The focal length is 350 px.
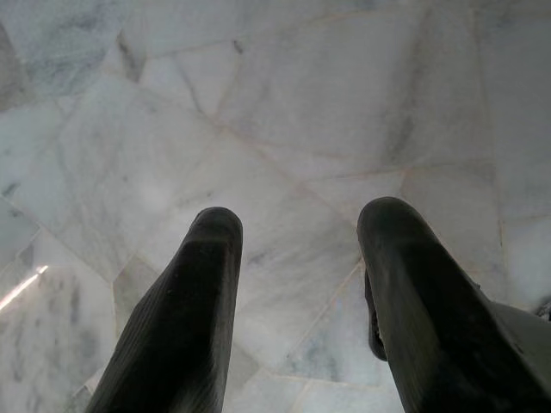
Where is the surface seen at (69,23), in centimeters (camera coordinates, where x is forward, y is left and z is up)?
(75.9, 45.6, 39.7)

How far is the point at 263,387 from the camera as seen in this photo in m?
0.64

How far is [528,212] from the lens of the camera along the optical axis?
0.58 m

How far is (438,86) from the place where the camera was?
24.14 inches

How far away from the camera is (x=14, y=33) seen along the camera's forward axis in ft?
2.59

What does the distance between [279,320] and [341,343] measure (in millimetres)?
117

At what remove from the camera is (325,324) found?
0.63 m

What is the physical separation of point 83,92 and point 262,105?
1.301 feet

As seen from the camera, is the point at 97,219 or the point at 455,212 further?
the point at 97,219

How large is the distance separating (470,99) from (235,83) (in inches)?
16.72

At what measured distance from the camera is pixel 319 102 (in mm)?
647

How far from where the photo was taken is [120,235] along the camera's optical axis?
71.1cm

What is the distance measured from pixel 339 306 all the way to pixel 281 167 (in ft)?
0.90

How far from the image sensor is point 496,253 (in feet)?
1.93

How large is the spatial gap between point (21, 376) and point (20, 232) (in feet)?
1.00

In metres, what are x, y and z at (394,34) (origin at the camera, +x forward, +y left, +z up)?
(0.630, -0.209, 0.309)

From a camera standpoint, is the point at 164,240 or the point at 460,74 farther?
the point at 164,240

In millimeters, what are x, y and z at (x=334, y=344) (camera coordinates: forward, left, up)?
(623, -99, -247)

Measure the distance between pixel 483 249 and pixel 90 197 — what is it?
0.76 meters

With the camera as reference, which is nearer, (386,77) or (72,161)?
(386,77)

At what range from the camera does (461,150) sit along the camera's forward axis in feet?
1.98
